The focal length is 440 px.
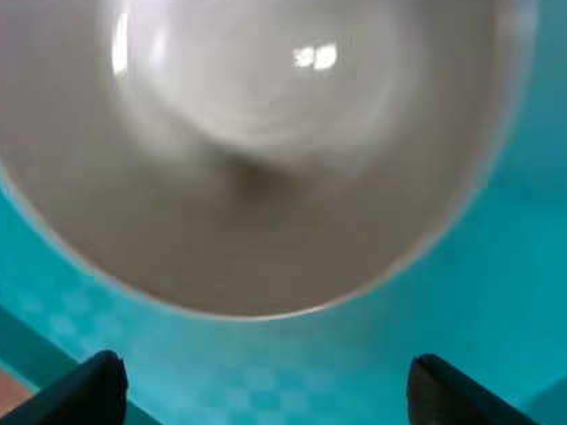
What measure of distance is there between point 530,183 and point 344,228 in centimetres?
5.5

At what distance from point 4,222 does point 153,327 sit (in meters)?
0.076

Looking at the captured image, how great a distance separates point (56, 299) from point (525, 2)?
19.9 cm

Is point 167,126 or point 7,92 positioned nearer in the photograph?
point 7,92

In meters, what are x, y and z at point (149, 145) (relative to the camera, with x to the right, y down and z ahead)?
(-0.042, -0.021, 0.138)

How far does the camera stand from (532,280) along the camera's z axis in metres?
0.141

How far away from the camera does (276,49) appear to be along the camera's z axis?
0.426ft

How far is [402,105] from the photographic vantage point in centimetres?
12.7

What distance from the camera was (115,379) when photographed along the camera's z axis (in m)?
0.090

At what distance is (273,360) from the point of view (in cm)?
17.5

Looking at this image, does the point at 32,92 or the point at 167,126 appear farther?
the point at 167,126

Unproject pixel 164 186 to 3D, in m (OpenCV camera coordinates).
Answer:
(-0.037, -0.008, 0.137)

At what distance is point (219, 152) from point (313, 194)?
3.3cm

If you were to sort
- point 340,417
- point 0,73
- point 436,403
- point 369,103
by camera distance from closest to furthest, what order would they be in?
1. point 436,403
2. point 0,73
3. point 369,103
4. point 340,417

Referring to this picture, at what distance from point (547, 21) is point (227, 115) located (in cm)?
9.0

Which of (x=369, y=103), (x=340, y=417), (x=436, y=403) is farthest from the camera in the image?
(x=340, y=417)

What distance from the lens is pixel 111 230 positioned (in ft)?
0.389

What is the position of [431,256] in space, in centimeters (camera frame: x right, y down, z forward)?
(4.7, 1.4, 14.5)

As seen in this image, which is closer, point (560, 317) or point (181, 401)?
point (560, 317)

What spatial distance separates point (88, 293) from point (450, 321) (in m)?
0.142

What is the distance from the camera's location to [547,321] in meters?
0.145

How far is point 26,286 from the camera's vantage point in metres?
0.189

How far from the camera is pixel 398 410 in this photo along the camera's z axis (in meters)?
0.170
